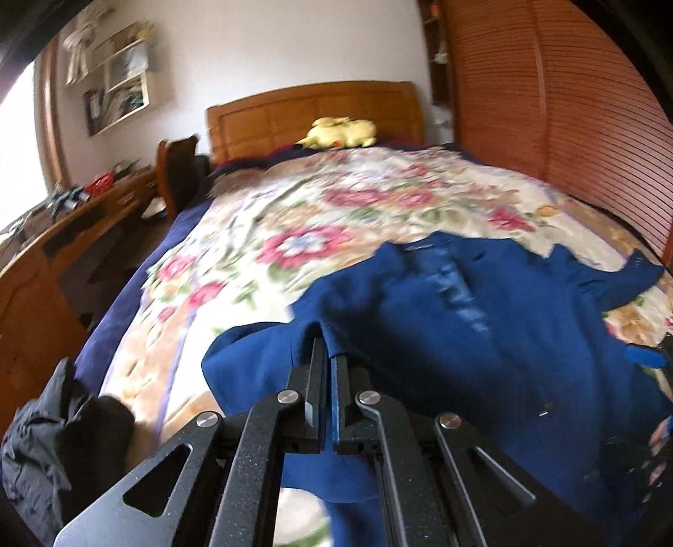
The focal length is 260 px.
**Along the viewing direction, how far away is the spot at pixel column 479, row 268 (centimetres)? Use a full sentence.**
From the lens, the spot at pixel column 479, row 268 is about 37.2 cm away.

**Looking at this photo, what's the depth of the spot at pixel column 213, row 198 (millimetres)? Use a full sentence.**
The range from the camera to the spot at pixel column 213, row 198 is 977 mm.

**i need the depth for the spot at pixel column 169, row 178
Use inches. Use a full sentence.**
From where the picture was taken, the spot at pixel column 169, row 178 is about 32.1 in away.

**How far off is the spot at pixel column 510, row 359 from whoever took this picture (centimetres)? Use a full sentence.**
From where the picture was taken, the spot at pixel column 510, row 359 is about 23.1 cm away.

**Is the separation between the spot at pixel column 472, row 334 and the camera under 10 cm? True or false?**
False

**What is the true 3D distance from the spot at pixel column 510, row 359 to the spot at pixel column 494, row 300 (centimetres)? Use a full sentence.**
distance from the spot at pixel column 510, row 359 to the spot at pixel column 494, row 300 is roughly 10.6 cm

